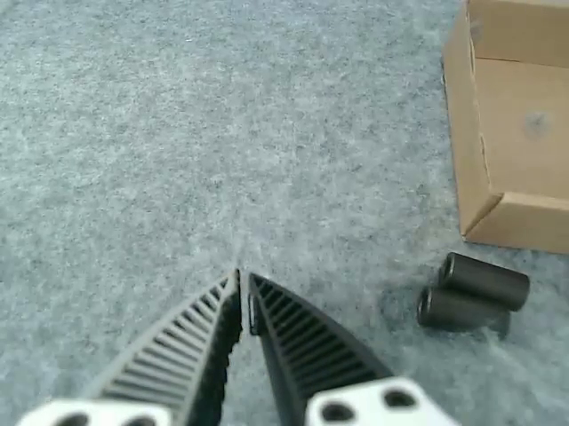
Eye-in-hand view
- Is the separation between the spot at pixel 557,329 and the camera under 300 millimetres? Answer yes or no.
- Yes.
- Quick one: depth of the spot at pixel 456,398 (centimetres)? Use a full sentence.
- The range from the camera to the spot at pixel 456,398 is 19.2 centimetres.
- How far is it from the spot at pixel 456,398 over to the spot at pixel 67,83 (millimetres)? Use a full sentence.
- Taking depth into account, the spot at pixel 456,398 and the spot at pixel 67,83 are 316 millimetres apart.
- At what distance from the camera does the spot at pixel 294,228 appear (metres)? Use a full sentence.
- The distance between the lens and the spot at pixel 294,228 is 0.233 metres.
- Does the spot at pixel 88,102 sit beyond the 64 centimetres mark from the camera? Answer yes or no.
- No.
